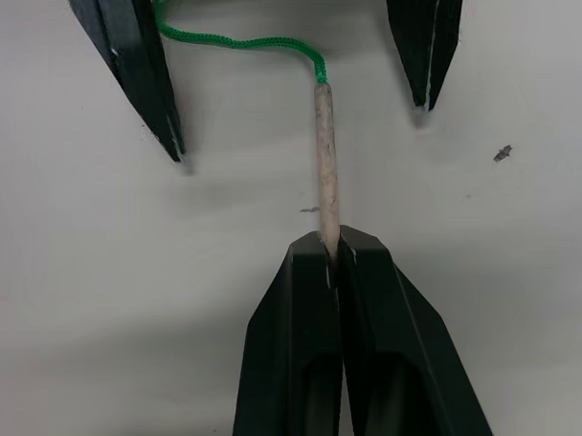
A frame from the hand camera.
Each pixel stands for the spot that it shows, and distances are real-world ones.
Q: distance between point [198, 141] and point [428, 123]? -> The distance is about 7.1cm.
does point [198, 141] exceed 25cm in distance from the camera
Answer yes or no. -> No
How far off is point [193, 169] from whoever took this picture? -> The depth is 10.9cm.
Depth order question: does point [353, 230] come after point [428, 123] going away from the camera? Answer yes or no. -> No
From where this photo was taken, how far away is point [259, 173]? -> It's about 10.8cm away.
Estimate the camera's range to point [373, 34]. -> About 12.5cm from the camera.
